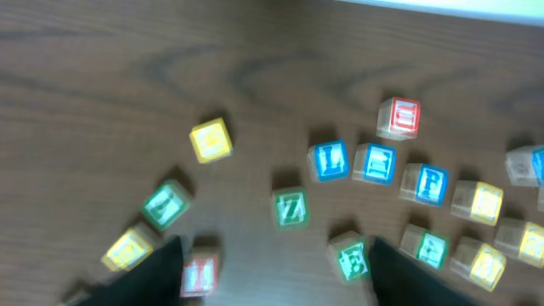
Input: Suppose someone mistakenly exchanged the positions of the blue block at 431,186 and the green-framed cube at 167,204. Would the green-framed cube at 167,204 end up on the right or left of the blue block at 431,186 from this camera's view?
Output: right
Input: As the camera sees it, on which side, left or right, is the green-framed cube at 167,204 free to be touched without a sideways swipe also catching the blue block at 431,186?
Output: left
